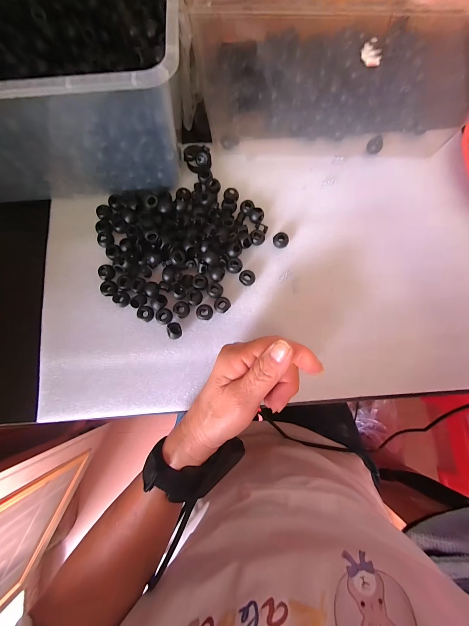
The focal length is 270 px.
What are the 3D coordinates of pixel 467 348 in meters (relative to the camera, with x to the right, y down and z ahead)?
(0.248, 0.038, 0.284)

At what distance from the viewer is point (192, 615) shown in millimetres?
202

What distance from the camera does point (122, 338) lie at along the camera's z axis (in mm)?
289

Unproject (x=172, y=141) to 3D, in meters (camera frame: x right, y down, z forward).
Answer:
(-0.058, -0.159, 0.249)

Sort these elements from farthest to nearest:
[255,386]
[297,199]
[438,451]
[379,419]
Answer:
[438,451]
[379,419]
[297,199]
[255,386]

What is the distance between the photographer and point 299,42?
0.352 metres

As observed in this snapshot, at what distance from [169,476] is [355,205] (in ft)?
1.130

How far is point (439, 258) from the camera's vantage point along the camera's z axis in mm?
301

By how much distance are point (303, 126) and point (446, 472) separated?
1.226m

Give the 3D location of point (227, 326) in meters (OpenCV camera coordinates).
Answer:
(-0.008, 0.014, 0.293)

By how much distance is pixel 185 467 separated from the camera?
0.760 ft

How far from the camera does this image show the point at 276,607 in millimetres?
197

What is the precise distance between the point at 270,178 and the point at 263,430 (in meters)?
0.372

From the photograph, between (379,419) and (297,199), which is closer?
(297,199)

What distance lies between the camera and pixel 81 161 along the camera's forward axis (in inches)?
10.08

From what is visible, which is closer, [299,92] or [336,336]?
[336,336]

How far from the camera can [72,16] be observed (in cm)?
29.5

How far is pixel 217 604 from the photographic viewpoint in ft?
0.678

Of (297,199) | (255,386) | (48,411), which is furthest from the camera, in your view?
(297,199)

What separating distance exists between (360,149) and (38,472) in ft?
2.821

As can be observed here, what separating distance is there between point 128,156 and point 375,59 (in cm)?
23.2

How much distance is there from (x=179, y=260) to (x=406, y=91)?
14.45 inches

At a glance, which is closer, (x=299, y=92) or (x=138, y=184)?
(x=138, y=184)
